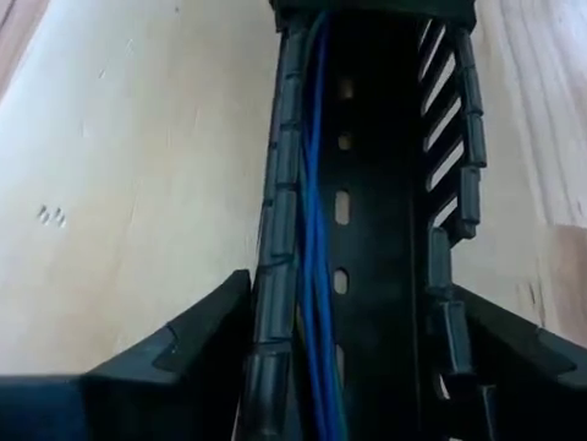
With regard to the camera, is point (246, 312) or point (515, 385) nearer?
point (515, 385)

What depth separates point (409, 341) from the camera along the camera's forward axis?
3.84 inches

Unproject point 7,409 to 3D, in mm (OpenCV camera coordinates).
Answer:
(-26, 17, 36)

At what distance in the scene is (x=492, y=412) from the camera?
72mm

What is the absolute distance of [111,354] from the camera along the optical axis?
93 millimetres

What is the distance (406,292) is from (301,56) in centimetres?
6.5

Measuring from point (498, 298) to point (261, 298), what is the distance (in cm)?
7.1

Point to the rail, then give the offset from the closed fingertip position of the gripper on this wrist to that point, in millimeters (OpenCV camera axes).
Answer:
[368,210], offset (8, -23, 0)

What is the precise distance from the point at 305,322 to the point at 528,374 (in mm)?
45

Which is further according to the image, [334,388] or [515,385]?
[334,388]

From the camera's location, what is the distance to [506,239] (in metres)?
0.115

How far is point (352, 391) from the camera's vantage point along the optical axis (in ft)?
0.306

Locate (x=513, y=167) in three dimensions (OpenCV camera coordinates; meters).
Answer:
(0.070, -0.017, 0.124)

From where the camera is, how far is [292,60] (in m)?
0.096

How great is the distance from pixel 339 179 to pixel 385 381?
5.4 centimetres

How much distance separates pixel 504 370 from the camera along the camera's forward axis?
6.8 centimetres

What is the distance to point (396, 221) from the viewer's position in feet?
0.356

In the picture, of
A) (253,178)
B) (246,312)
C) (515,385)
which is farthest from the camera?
(253,178)
